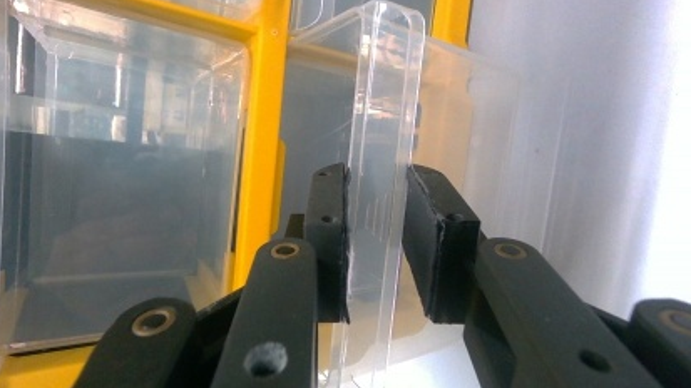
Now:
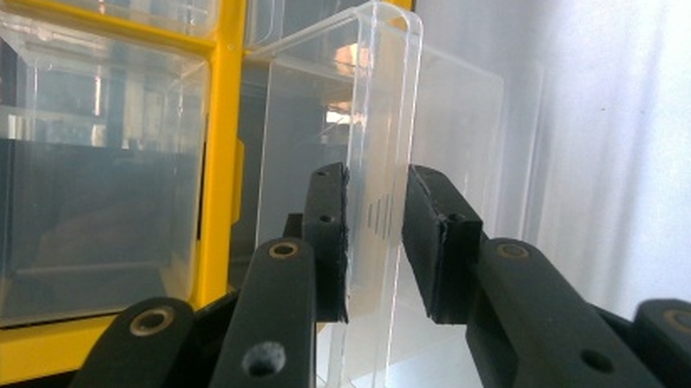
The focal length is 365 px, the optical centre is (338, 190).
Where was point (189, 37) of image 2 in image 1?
[229, 20]
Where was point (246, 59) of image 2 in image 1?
[290, 46]
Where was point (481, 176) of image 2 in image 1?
[554, 184]
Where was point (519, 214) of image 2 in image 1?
[603, 231]
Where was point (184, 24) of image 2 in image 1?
[218, 2]
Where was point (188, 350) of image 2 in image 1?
on the gripper
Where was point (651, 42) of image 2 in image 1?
out of view
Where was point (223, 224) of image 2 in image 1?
[261, 234]
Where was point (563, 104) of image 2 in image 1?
[670, 103]
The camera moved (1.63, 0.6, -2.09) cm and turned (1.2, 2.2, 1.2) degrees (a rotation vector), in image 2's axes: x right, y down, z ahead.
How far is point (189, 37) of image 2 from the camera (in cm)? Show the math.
Match in image 1: (229, 20)
Lens distortion: small
Without the rotation = (229, 20) rotated by (-1.2, -2.2, -1.2) degrees = (211, 30)
Parallax in x = 211 - 189 = 22 px
Pixels from centre = 211 - 338 = -127 px
Depth = (focal length · move right - pixels from centre · move ahead) / parallax = (365 · 1.63 - (-127) · (-2.09)) / 22 = (594.95 - 265.43) / 22 = 329.52 / 22 = 15.0 cm
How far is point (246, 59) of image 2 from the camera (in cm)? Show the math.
Match in image 1: (290, 46)
Lens distortion: small
Without the rotation = (290, 46) rotated by (-1.2, -2.2, -1.2) degrees = (273, 55)
Parallax in x = 273 - 246 = 27 px
Pixels from centre = 273 - 338 = -65 px
Depth = (focal length · move right - pixels from centre · move ahead) / parallax = (365 · 1.63 - (-65) · (-2.09)) / 27 = (594.95 - 135.85) / 27 = 459.1 / 27 = 17.0 cm
